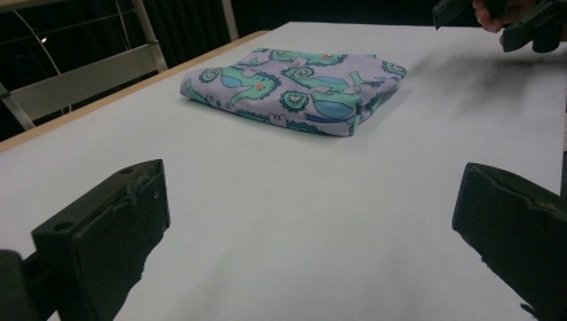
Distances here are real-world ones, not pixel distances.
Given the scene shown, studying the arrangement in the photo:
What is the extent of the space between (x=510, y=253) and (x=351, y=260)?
108 millimetres

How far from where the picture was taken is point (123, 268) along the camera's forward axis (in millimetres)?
68

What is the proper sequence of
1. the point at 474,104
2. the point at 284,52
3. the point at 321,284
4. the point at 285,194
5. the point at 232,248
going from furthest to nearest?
the point at 284,52 → the point at 474,104 → the point at 285,194 → the point at 232,248 → the point at 321,284

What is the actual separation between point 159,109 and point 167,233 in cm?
22.9

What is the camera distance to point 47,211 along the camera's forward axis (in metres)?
0.24

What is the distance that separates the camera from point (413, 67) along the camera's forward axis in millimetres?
387

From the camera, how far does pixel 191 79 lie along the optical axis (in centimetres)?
37.4

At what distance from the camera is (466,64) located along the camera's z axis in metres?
0.37

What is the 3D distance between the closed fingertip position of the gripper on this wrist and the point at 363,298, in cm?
8.4

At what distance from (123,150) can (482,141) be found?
347mm

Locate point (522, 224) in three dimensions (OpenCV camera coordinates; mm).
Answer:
(57, 15, 69)

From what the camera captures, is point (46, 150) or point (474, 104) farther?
point (46, 150)

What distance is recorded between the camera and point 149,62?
5.702 feet

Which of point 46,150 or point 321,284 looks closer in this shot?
point 321,284

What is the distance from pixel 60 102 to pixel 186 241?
1.70m

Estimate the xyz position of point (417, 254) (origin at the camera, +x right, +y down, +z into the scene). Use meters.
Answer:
(0.079, 0.055, 0.170)

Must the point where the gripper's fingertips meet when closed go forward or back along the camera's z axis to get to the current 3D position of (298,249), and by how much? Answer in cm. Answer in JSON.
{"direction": "forward", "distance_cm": 7.0}

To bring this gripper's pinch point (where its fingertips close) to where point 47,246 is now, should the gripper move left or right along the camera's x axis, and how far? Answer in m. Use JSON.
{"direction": "left", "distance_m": 0.055}

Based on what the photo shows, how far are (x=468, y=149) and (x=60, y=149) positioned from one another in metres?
0.42

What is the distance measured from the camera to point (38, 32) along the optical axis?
1376 millimetres

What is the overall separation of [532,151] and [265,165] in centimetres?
21.5

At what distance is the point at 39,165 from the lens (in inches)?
12.14

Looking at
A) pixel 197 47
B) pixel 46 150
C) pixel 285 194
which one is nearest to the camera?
pixel 285 194

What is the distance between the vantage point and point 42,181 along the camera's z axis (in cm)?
28.3

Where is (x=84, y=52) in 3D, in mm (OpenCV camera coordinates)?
(-1073, -583, 1554)

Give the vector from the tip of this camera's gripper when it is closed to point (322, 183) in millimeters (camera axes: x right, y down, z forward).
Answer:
(21, 11, 116)
